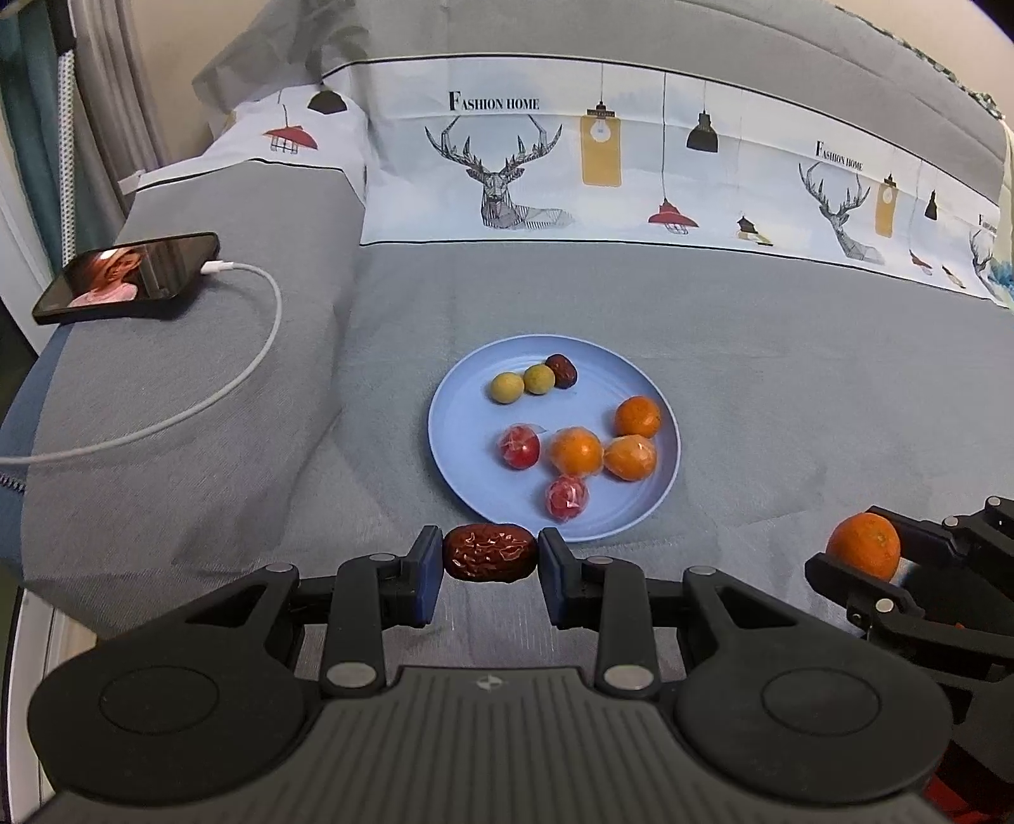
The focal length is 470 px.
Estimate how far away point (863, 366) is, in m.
0.449
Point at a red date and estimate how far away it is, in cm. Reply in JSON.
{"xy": [501, 553], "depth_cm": 13.7}
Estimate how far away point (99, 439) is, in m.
0.183
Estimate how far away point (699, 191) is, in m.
0.614
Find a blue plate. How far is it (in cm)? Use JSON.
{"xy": [466, 421], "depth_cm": 37.9}
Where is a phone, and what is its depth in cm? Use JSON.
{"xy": [146, 279], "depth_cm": 23.7}
